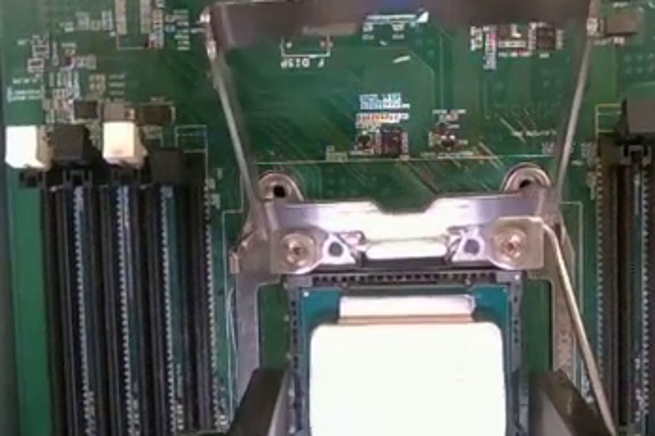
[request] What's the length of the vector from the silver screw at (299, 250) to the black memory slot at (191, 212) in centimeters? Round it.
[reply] 3 cm
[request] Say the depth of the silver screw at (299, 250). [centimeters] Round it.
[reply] 16 cm
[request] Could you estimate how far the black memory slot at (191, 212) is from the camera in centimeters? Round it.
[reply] 17 cm
